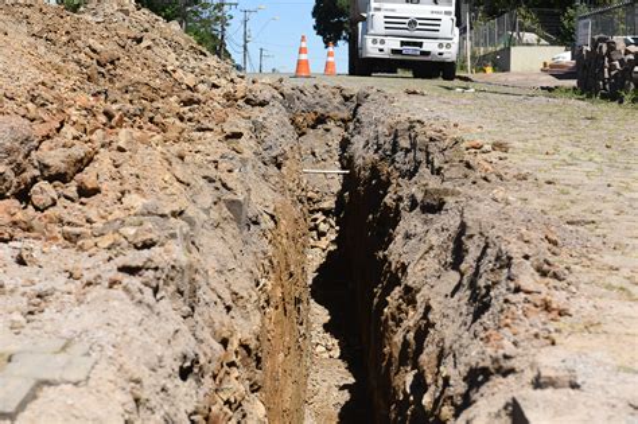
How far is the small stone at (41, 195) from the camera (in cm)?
462.9
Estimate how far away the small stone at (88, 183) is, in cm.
480.5
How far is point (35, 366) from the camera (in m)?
3.15
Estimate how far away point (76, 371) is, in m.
3.17
